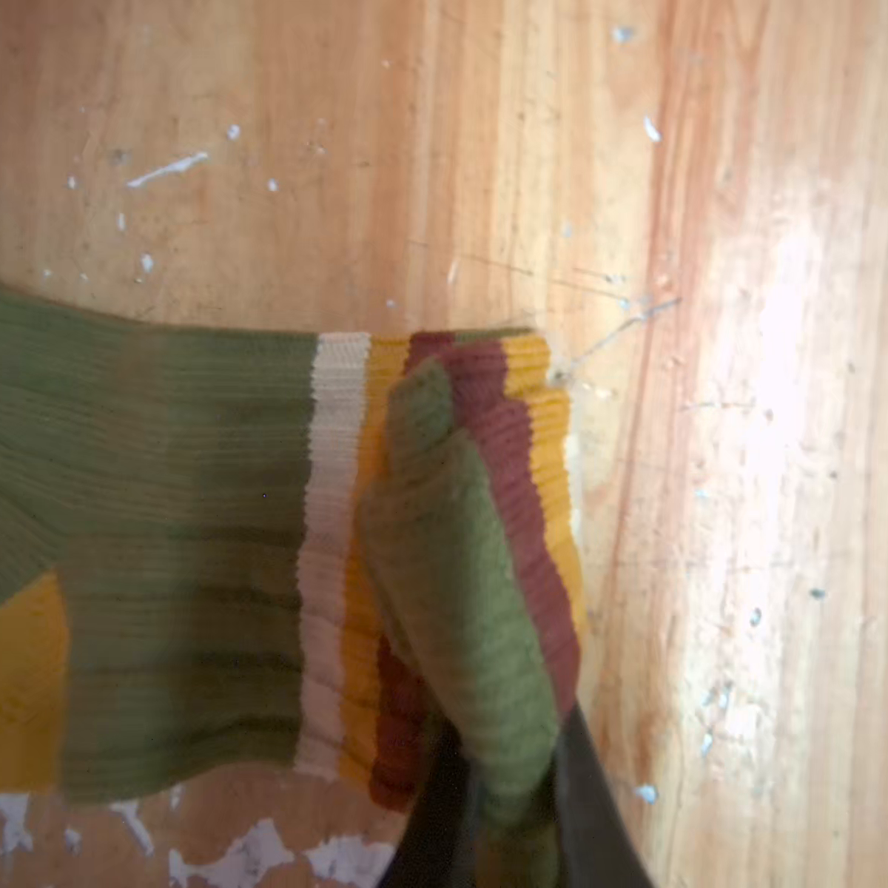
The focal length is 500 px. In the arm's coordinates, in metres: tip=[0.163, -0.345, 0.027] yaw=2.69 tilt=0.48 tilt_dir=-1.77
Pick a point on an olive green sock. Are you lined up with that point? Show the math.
Olive green sock: at (97, 461)
Where the gripper would land: (505, 716)
Offset right in the image ≈ -0.097 m
Offset up in the image ≈ 0.043 m
Image right, in the arm's axes = (cos(yaw), sin(yaw)) = (cos(2.69), sin(2.69)) = (-0.900, 0.436)
Image up, in the arm's axes = (-sin(yaw), cos(yaw)) = (-0.436, -0.900)
Move = offset right × image right + offset up × image up = -0.097 × (-0.900, 0.436) + 0.043 × (-0.436, -0.900) = (0.069, -0.081) m
New position = tip + move = (0.163, -0.345) + (0.069, -0.081) = (0.232, -0.426) m
Length of the move = √(0.069² + (-0.081)²) = 0.106 m
Lined up (within 0.02 m)? 0.106 ≥ 0.02, so no
